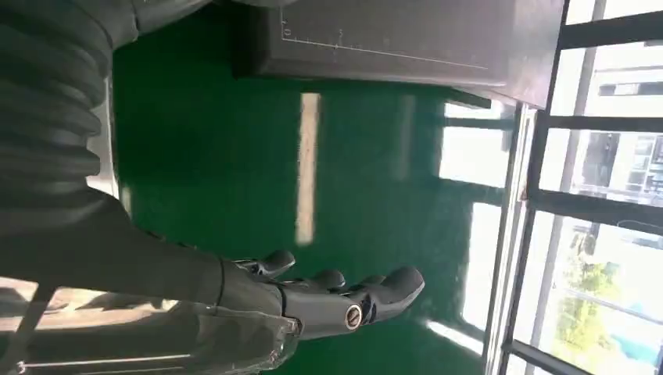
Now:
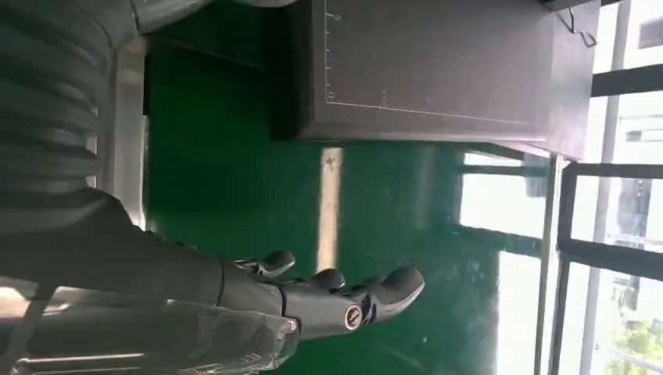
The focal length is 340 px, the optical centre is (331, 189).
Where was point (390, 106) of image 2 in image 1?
[347, 46]
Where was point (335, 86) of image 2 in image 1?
[290, 23]
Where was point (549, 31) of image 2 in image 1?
out of view
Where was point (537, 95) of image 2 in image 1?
[498, 41]
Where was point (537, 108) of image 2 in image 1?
[498, 53]
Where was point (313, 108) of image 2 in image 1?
[269, 45]
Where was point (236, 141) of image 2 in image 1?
[201, 80]
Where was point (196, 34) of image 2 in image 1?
out of view
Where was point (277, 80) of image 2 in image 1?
[236, 18]
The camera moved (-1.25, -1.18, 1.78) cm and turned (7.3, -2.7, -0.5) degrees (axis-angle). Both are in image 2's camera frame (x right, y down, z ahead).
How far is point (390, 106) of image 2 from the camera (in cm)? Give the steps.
Same point in image 1: (347, 46)
Lens distortion: small
Corrected for the turn = (347, 46) rotated by (-7.3, 2.7, 0.5) degrees = (363, 94)
Parallax in x = 363 - 390 = -27 px
Pixels from centre = 363 - 331 = 32 px
Depth = (focal length * move right - pixels from centre * move ahead) / parallax = (340 * (-1.25) - 32 * 1.78) / (-27) = (-425 - 56.96) / (-27) = -481.96 / (-27) = 17.9 cm
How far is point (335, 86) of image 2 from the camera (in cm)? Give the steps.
Same point in image 1: (290, 23)
Lens distortion: small
Corrected for the turn = (290, 23) rotated by (-7.3, 2.7, 0.5) degrees = (309, 74)
Parallax in x = 309 - 335 = -26 px
Pixels from centre = 309 - 331 = -22 px
Depth = (focal length * move right - pixels from centre * move ahead) / parallax = (340 * (-1.25) - (-22) * 1.78) / (-26) = (-425 - (-39.16)) / (-26) = -385.84 / (-26) = 14.8 cm
